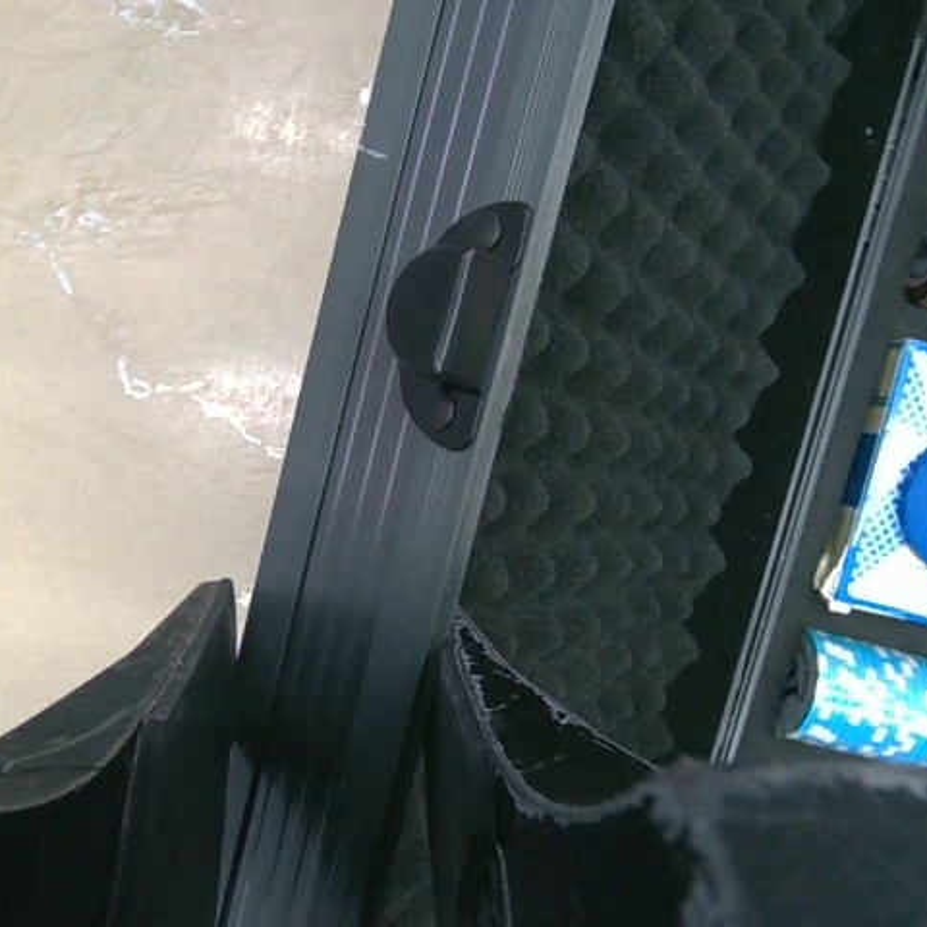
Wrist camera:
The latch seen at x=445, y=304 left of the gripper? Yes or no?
No

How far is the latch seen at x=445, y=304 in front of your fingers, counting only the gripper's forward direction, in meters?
0.009 m

